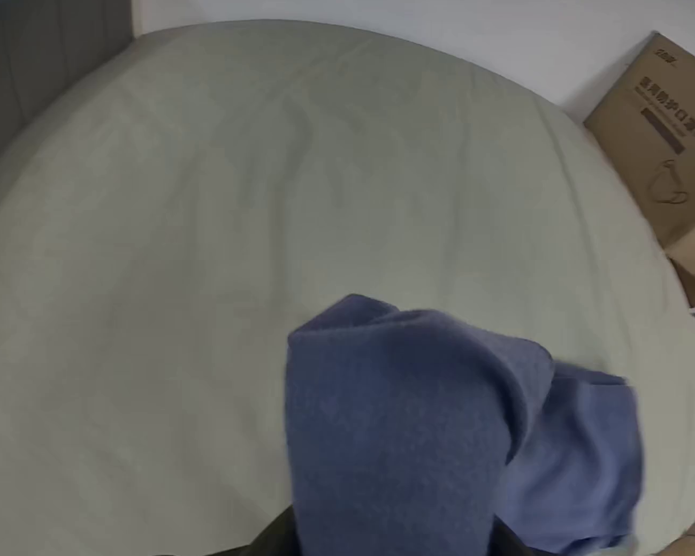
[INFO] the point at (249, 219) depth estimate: 0.27 metres.
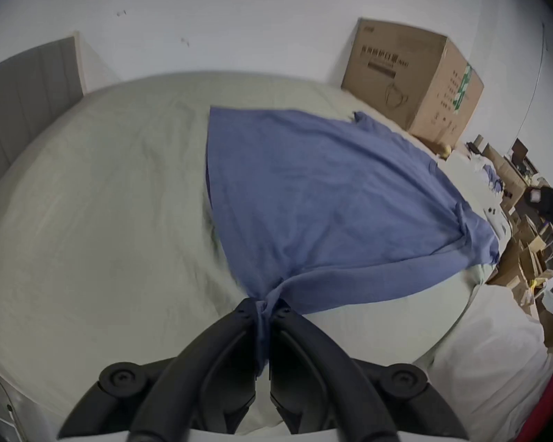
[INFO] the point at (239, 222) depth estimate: 0.21 metres.
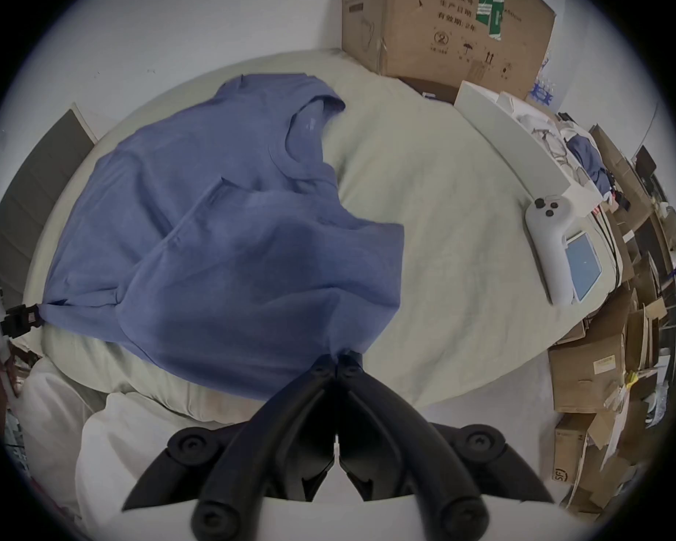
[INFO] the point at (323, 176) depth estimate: 0.17 metres.
